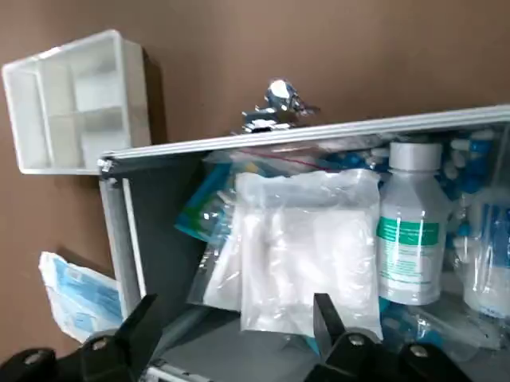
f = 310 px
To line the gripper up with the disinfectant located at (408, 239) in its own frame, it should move 9.9 centimeters to the right and 2.3 centimeters up.
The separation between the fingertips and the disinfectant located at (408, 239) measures 10.6 centimeters.
